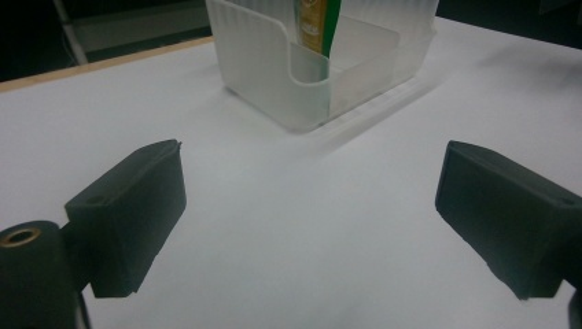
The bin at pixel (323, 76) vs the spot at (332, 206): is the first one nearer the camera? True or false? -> false
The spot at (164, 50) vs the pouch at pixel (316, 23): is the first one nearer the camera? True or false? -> false
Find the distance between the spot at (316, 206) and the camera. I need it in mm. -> 205 millimetres
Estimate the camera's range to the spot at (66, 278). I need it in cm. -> 5.1 centimetres
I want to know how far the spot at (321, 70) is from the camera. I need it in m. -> 0.243 metres
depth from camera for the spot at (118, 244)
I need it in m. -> 0.065 metres
